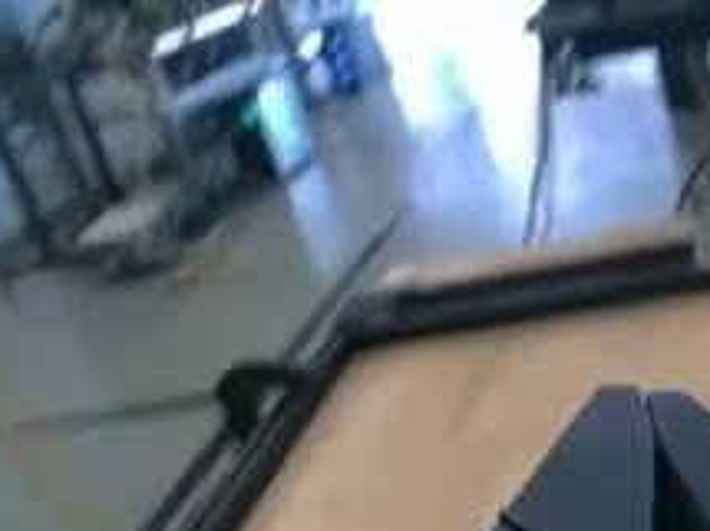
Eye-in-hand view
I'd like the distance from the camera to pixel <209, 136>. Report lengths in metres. 4.424 metres
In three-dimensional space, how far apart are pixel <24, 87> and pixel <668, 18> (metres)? 3.914 metres
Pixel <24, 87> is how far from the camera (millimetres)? 4215 millimetres
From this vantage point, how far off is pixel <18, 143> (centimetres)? 428.9 centimetres
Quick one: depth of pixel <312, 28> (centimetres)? 472.4 centimetres
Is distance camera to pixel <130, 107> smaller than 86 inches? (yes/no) no
